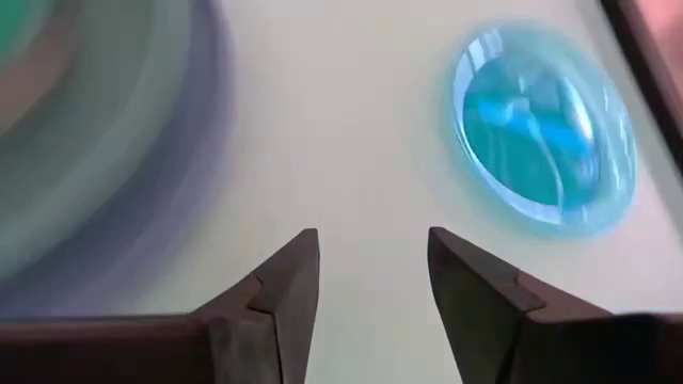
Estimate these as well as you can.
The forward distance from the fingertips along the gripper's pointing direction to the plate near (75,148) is 0.056 m.
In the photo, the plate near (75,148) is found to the left of the gripper.
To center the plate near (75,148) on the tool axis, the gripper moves 0.131 m left and 0.020 m up.
